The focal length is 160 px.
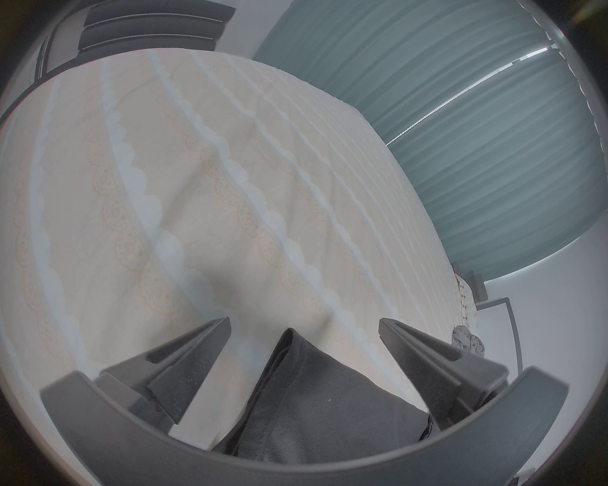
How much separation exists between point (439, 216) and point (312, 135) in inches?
58.95

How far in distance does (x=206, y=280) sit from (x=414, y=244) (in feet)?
1.559

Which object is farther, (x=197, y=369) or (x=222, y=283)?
(x=222, y=283)

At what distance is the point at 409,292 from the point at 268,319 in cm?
28.1

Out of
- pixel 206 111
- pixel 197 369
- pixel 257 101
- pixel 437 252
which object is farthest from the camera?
pixel 437 252

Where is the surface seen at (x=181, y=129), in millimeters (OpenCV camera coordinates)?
(-109, -102, 108)

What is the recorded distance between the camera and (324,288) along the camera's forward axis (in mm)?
147

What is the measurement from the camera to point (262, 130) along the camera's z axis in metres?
0.176

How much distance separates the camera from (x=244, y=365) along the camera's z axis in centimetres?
8.3

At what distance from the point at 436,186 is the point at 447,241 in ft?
1.843

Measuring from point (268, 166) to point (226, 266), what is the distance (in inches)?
4.34

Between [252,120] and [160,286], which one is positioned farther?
[252,120]

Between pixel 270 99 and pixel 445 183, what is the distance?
4.804 feet

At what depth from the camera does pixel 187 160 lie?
0.341 feet

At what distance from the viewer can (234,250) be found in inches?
4.25

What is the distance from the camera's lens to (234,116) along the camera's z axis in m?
0.157

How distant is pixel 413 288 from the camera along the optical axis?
289 mm

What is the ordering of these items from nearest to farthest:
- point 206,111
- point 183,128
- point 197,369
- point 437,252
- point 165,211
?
point 197,369
point 165,211
point 183,128
point 206,111
point 437,252

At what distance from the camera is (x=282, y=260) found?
130mm

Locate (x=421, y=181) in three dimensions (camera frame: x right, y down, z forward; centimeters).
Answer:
(97.4, -50.8, 112.3)

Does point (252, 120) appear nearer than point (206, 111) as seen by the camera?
No

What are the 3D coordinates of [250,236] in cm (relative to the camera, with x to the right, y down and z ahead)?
(-3.9, -0.5, 12.0)

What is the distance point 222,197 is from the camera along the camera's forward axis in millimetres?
115
